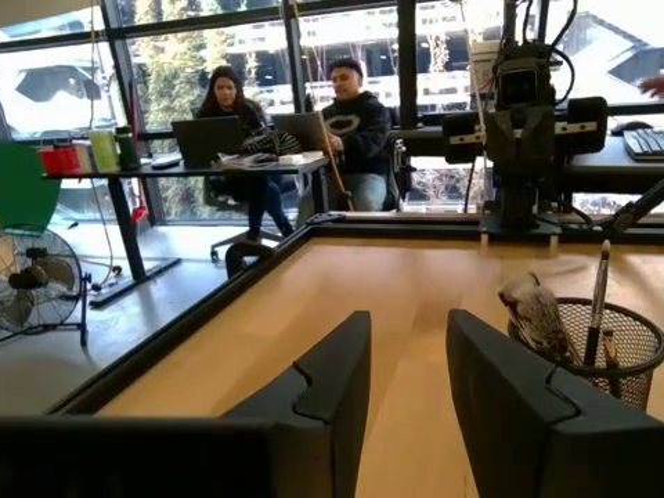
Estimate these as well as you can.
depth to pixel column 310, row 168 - 210cm.
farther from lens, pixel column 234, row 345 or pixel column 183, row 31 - Pixel column 183, row 31.
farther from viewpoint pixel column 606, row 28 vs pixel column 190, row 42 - Pixel column 190, row 42.
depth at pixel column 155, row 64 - 363cm.
